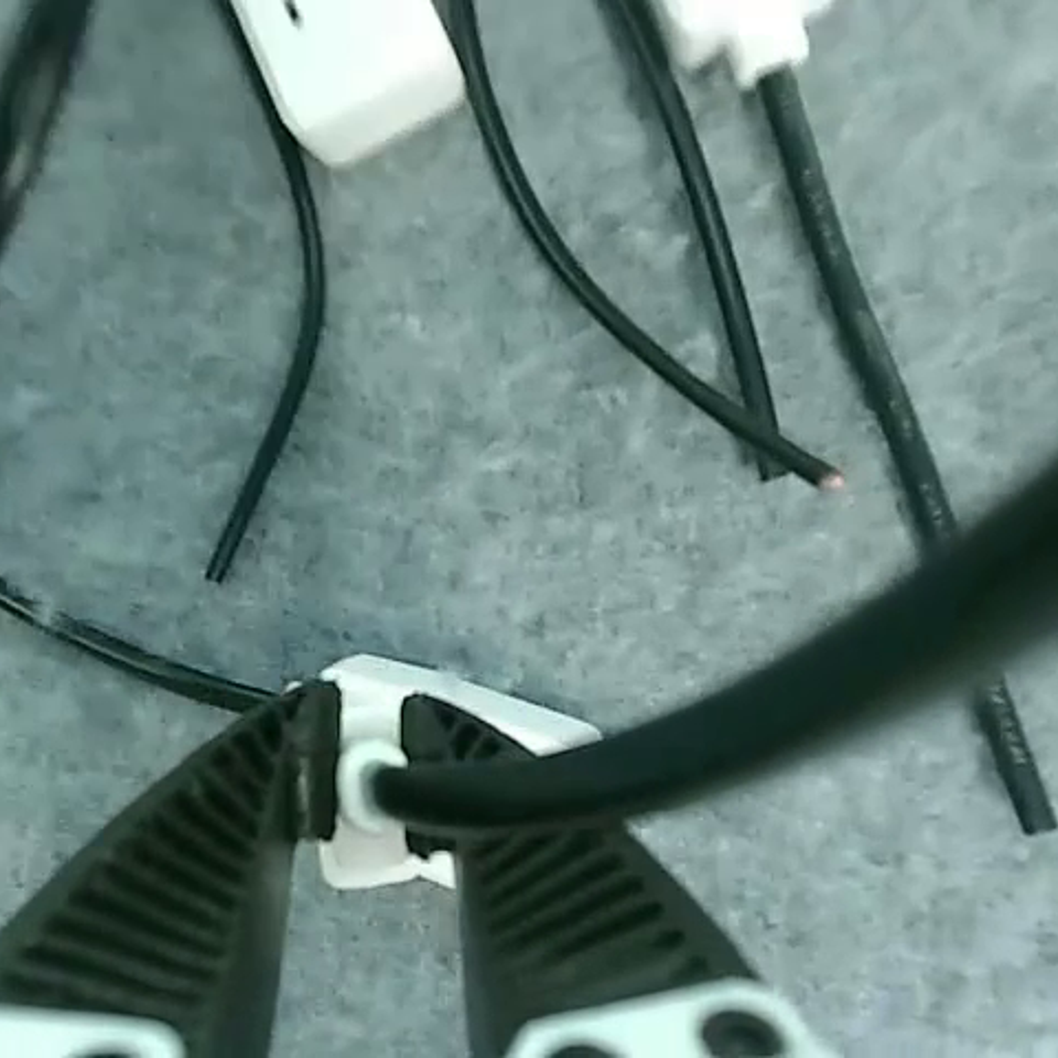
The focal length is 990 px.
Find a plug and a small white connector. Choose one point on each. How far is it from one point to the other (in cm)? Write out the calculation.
Plug: pixel (360, 71), depth ≈ 16.1 cm
Small white connector: pixel (761, 34), depth ≈ 15.5 cm
Offset across the image ≈ 6.3 cm
Depth offset = 16.1 − 15.5 = 0.6 cm
Distance = √(offset across the image² + depth offset²) = √(6.3² + 0.6²) = 6.3 cm
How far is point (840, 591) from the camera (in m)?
0.164
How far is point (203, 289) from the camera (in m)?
0.187
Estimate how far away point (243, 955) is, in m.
0.088
